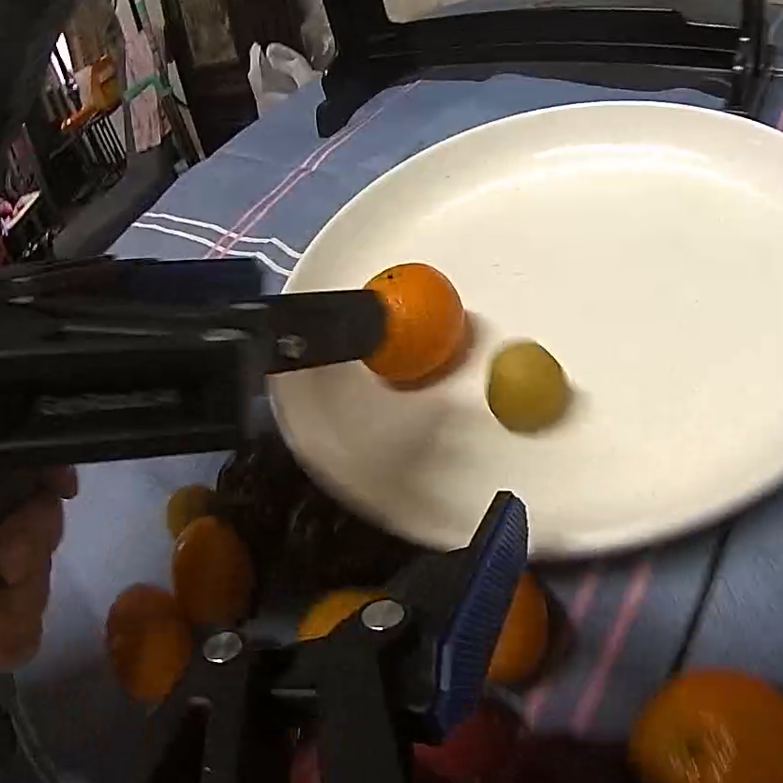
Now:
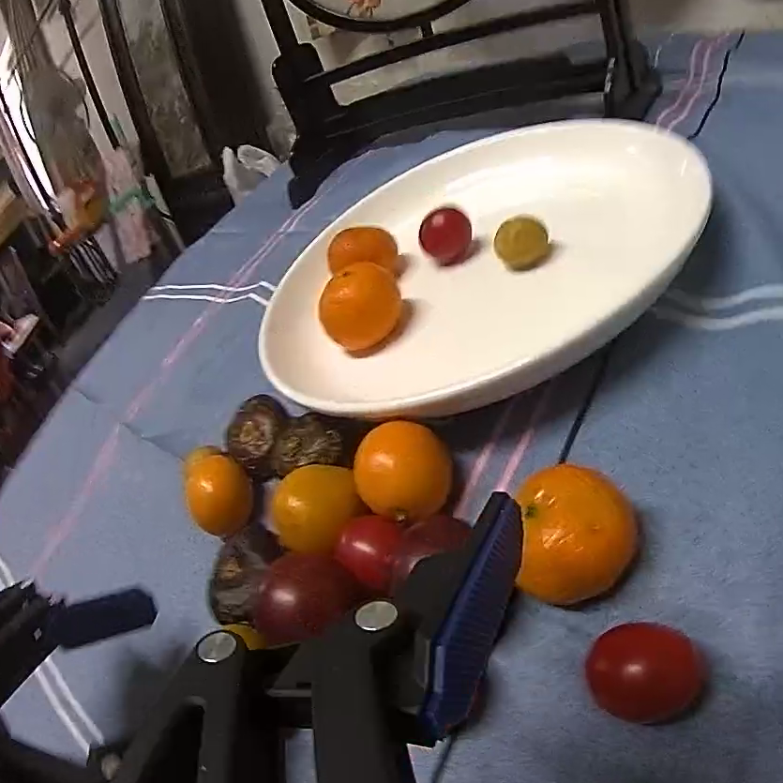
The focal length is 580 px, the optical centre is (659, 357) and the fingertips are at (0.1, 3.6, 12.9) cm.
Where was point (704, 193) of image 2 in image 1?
out of view
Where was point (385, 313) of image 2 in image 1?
[441, 342]
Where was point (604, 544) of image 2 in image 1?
[779, 781]
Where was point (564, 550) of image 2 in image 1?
out of view
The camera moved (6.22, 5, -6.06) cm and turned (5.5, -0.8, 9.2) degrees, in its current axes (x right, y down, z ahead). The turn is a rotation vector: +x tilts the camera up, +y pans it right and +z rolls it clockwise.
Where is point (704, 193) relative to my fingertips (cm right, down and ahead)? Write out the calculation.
Same point in image 1: out of view, so can't triangulate
Estimated depth ≈ 26.0 cm
Right of the camera ≈ 2.1 cm
Down from the camera ≈ -7.6 cm
From the fingertips = (right, down, depth) - fingertips = (2.1, -7.6, 26.0) - (0.1, 3.6, 12.9) = (2.0, -11.2, 13.1) cm
Between the fingers? no
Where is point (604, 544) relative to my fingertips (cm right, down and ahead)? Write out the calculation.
Same point in image 1: (779, 781)
Lens distortion: too large to triangulate
Estimated depth ≈ 15.6 cm
Right of the camera ≈ -1.6 cm
Down from the camera ≈ 5.2 cm
From the fingertips = (right, down, depth) - fingertips = (-1.6, 5.2, 15.6) - (0.1, 3.6, 12.9) = (-1.7, 1.6, 2.7) cm
Between the fingers? no
